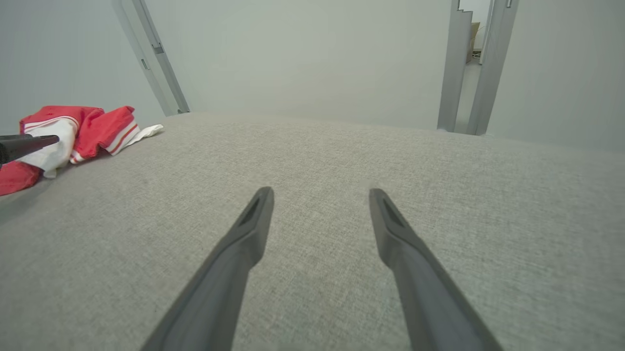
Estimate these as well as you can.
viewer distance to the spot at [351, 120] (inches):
24.5
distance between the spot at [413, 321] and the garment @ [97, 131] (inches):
18.1
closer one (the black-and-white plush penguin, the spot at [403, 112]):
Not found.
